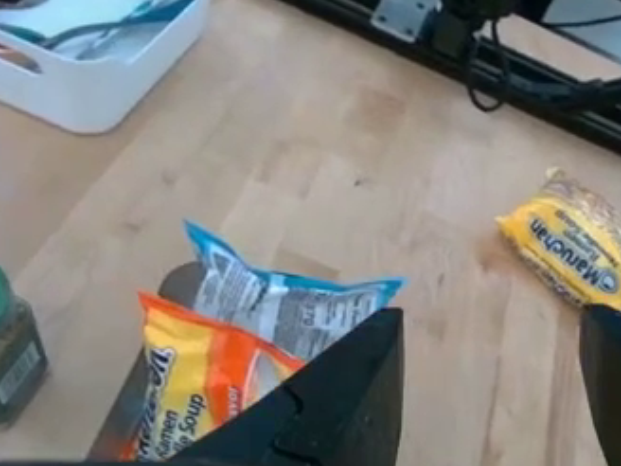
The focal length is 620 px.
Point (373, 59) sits 63.3cm from the camera.
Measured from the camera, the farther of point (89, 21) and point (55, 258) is point (89, 21).
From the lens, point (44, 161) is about 48.2cm away.
